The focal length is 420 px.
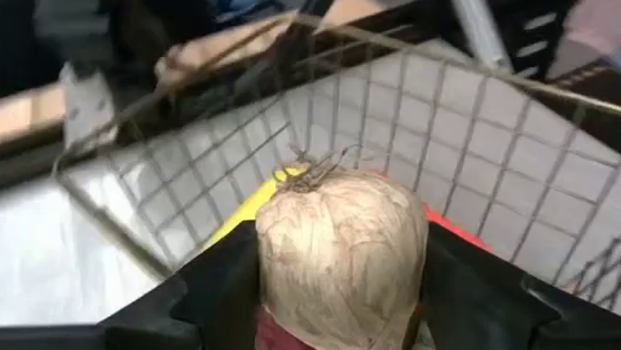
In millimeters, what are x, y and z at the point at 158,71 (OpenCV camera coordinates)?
(-144, -98, 392)

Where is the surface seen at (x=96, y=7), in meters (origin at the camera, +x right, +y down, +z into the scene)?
(-0.178, -0.139, 0.340)

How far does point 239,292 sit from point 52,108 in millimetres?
554

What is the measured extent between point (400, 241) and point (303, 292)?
0.02 metres

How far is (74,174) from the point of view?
0.43 meters

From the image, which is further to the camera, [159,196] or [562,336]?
[159,196]

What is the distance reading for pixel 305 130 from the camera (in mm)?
444

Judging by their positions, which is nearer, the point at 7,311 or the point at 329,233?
the point at 329,233

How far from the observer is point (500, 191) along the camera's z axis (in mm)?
359

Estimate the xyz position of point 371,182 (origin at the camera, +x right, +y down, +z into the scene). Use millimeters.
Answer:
(15, 2, 101)

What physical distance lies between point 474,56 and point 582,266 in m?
0.30

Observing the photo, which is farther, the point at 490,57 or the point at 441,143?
the point at 490,57

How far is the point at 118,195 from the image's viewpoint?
1.326ft

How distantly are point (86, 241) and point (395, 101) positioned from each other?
1.106 ft

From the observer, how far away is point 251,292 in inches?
3.39

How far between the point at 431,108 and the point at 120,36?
310 millimetres

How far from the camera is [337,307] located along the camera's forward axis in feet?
0.28

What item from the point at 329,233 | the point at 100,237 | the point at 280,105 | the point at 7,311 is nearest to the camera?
the point at 329,233

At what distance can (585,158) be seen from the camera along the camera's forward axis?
0.37 metres

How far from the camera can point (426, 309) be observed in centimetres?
9.7

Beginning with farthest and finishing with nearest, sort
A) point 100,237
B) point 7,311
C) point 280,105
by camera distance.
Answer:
point 280,105 > point 100,237 > point 7,311

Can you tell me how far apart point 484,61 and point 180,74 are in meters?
0.35

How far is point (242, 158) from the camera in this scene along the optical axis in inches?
16.63
